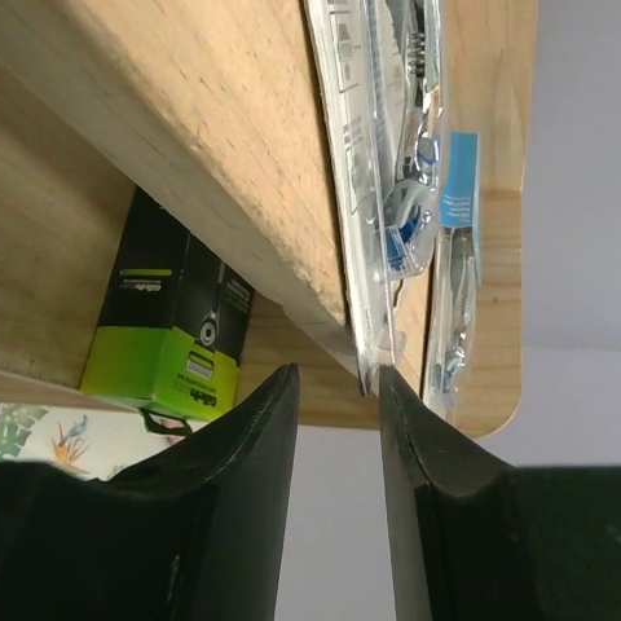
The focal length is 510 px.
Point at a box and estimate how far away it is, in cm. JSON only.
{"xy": [164, 356], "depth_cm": 31.0}
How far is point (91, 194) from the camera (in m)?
0.317
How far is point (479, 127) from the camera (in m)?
0.323
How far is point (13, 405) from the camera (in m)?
0.493
